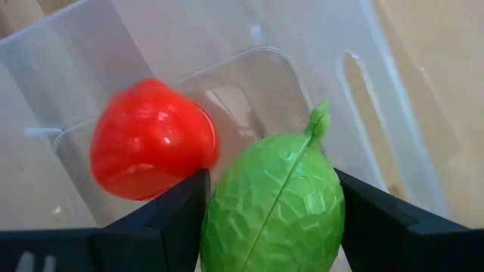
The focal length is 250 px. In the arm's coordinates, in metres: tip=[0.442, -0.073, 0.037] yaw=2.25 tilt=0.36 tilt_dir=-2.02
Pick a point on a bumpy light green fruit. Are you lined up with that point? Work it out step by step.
Bumpy light green fruit: pixel (272, 197)
Spot straight below the gripper: (268, 179)
Offset right in the picture: about 0.004 m
Offset up in the picture: about 0.003 m
Picture right, in the arm's axes = (cos(yaw), sin(yaw)) = (cos(2.25), sin(2.25)) = (-0.628, 0.778)
Picture up, in the arm's axes = (-sin(yaw), cos(yaw)) = (-0.778, -0.628)
Move = offset right * picture right + offset up * picture up = 0.004 * (-0.628, 0.778) + 0.003 * (-0.778, -0.628) = (-0.005, 0.001) m
New position = tip + move = (0.442, -0.073) + (-0.005, 0.001) = (0.437, -0.072) m
Distance to move = sqrt((-0.005)^2 + 0.001^2) = 0.005 m
Lined up (within 0.02 m)? 0.005 < 0.02, so yes
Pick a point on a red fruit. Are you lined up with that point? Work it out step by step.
Red fruit: pixel (152, 140)
Spot straight below the gripper: (268, 179)
Offset right in the picture: about -0.050 m
Offset up in the picture: about 0.017 m
Picture right, in the arm's axes = (cos(yaw), sin(yaw)) = (cos(2.25), sin(2.25)) = (-0.628, 0.778)
Picture up, in the arm's axes = (-sin(yaw), cos(yaw)) = (-0.778, -0.628)
Move = offset right * picture right + offset up * picture up = -0.050 * (-0.628, 0.778) + 0.017 * (-0.778, -0.628) = (0.018, -0.050) m
New position = tip + move = (0.442, -0.073) + (0.018, -0.050) = (0.460, -0.123) m
Distance to move = sqrt(0.018^2 + (-0.050)^2) = 0.053 m
Lined up (within 0.02 m)? 0.053 >= 0.02, so no
